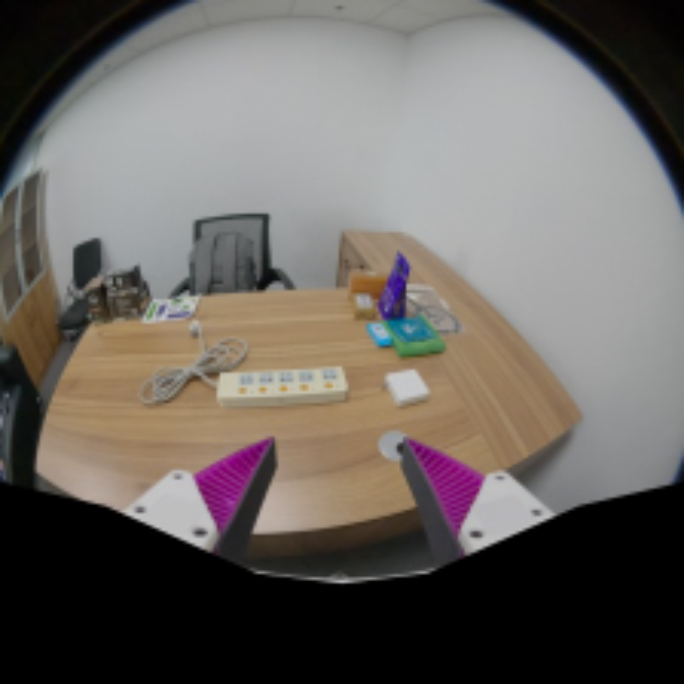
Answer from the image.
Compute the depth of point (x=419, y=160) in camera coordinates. 131.8 centimetres
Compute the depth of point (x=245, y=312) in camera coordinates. 75.7 centimetres
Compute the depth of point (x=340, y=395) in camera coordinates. 53.5 centimetres
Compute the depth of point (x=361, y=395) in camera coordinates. 56.6 centimetres
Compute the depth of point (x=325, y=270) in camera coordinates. 202.6 centimetres
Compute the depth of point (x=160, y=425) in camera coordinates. 42.5 centimetres
